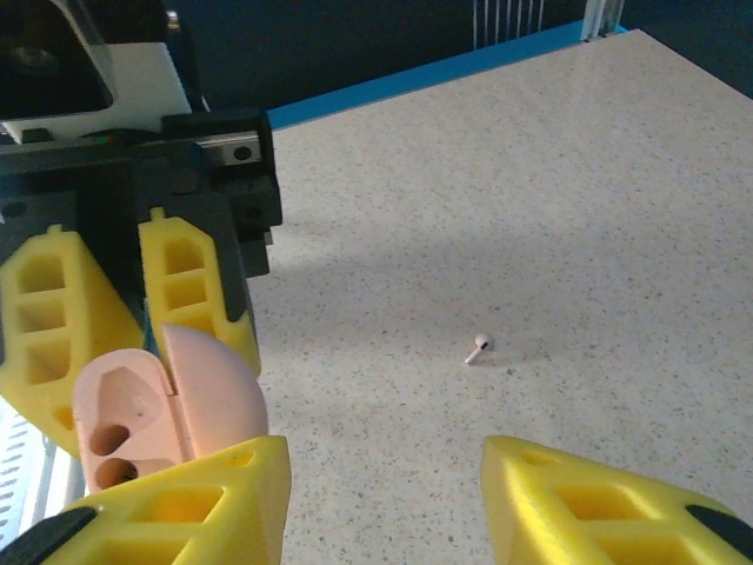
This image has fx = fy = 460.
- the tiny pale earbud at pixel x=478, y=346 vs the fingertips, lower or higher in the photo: Higher.
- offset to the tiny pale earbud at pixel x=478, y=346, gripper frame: Right by 82 mm, down by 147 mm, forward by 262 mm.
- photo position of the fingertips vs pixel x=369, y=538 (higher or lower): Higher.
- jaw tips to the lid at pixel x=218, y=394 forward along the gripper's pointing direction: 13 mm.
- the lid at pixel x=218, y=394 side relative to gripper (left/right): Left.
